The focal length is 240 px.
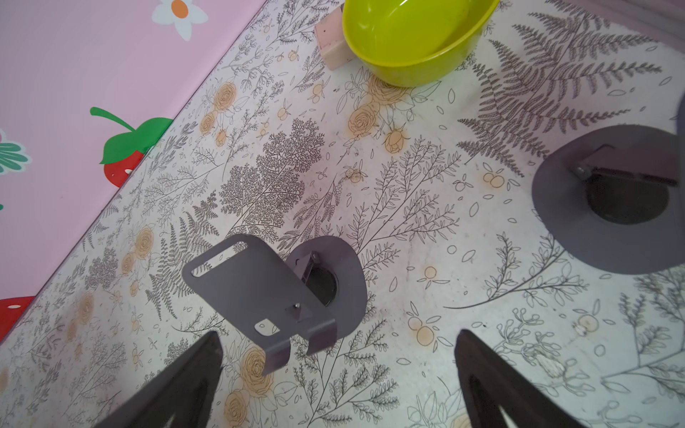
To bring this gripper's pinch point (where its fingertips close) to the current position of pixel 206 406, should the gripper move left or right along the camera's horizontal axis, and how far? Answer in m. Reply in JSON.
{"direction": "left", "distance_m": 0.045}

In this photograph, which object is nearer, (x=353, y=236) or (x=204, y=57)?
(x=353, y=236)

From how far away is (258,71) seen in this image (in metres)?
0.303

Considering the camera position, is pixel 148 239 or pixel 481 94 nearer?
pixel 481 94

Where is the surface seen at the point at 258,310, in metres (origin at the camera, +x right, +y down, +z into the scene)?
(-0.049, 0.059, 0.148)

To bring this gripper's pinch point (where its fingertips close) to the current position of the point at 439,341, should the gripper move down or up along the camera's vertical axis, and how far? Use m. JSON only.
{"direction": "down", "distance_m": 0.038}

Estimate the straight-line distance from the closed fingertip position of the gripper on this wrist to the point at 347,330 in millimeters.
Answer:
112

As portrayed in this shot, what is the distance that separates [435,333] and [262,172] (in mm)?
219

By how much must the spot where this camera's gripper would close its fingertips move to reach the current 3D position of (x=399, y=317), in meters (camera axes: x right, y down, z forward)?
(0.048, 0.028, 0.089)

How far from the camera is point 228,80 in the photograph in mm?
323

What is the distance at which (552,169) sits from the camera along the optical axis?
16.3 cm

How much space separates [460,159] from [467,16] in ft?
0.353

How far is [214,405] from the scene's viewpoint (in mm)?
237

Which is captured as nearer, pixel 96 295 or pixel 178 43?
pixel 178 43

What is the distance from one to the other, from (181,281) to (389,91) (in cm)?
30.6

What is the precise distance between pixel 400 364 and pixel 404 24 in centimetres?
26.5

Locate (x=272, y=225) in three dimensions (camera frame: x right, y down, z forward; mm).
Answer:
(-68, 17, 249)

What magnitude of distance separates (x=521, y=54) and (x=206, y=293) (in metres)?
0.273

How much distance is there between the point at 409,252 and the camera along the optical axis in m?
0.190

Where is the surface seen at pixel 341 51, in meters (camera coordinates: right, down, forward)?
(0.003, -0.144, 0.235)

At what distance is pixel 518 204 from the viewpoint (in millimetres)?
167

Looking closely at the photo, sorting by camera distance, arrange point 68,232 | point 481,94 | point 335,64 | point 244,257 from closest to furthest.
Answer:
point 244,257 → point 481,94 → point 335,64 → point 68,232

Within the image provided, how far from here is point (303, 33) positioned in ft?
0.932

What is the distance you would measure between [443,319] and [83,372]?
1.563 ft

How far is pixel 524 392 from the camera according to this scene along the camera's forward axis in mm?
63

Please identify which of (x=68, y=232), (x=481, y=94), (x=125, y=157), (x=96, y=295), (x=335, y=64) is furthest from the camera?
(x=68, y=232)

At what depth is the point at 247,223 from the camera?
0.862ft
